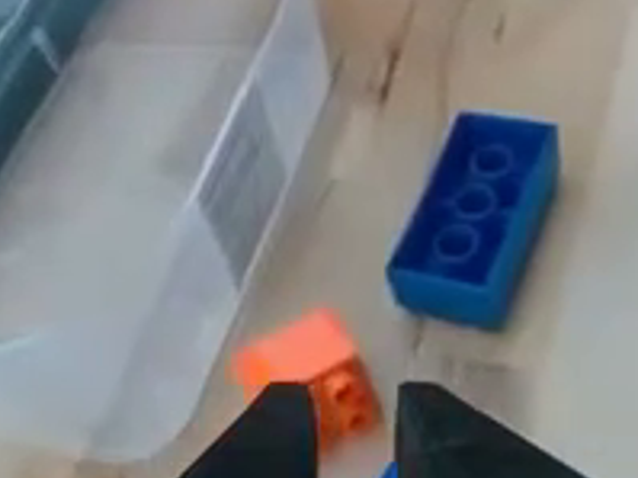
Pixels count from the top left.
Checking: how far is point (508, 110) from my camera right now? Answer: 0.364 m
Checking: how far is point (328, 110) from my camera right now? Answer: 0.386 m
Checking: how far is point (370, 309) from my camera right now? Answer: 0.327 m
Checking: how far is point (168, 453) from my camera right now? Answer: 0.314 m
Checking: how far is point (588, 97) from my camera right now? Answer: 0.357 m
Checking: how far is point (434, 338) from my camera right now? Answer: 0.316 m
